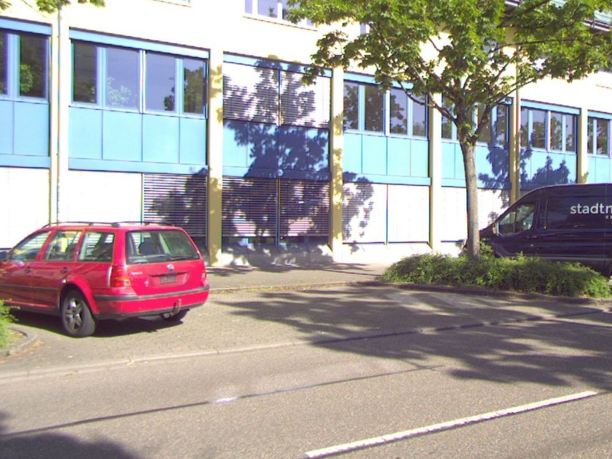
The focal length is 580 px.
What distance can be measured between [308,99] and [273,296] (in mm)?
9038

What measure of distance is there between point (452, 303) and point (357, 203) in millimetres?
9306

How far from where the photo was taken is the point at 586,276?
11547 millimetres

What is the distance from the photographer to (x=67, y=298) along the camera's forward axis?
825 centimetres

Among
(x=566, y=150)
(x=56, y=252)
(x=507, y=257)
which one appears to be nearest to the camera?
(x=56, y=252)

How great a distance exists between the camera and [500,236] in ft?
46.2

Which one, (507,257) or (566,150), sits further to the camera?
(566,150)

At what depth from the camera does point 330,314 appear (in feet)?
31.1

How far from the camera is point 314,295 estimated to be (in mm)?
11522

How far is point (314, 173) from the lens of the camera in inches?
738

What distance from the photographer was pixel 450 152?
836 inches

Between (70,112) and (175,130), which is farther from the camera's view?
(175,130)

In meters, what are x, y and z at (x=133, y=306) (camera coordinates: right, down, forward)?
(-2.18, 0.94, 7.82)

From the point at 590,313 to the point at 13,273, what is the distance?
30.2 ft

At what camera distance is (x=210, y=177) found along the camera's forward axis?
17215 mm

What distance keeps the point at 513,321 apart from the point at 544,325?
1.77 feet

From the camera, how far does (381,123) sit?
19.9 metres

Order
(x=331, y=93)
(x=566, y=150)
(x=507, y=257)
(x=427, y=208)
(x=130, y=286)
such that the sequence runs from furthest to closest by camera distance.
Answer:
(x=566, y=150)
(x=427, y=208)
(x=331, y=93)
(x=507, y=257)
(x=130, y=286)

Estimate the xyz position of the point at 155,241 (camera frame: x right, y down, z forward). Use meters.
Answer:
(-2.26, 0.18, 9.26)

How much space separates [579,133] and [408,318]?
1871cm

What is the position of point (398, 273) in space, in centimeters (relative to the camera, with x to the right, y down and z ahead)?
(220, 100, 1367)

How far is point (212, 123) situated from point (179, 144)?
1088 mm
